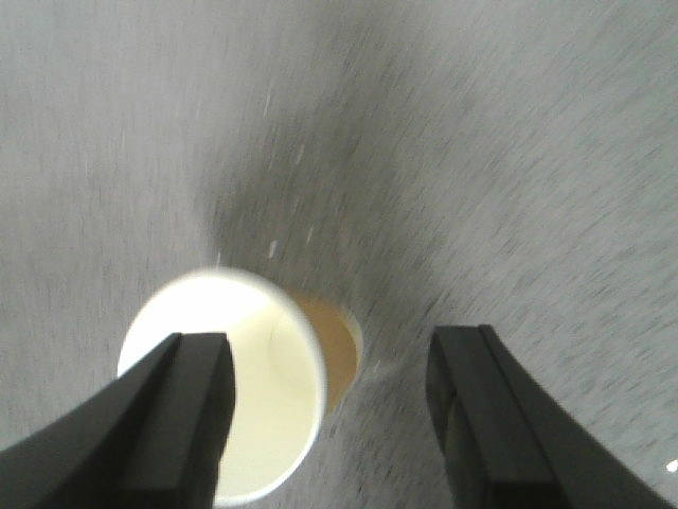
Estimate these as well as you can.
Q: how far away is the grey speckled counter near (477,159) from the spot at pixel (325,41)
A: 13.4 cm
Q: how far away is the spot at pixel (402,243) from the spot at pixel (519,448)
A: 25.2 cm
Q: how far away is the spot at pixel (158,163) from the spot at pixel (576,57)
A: 28.9 cm
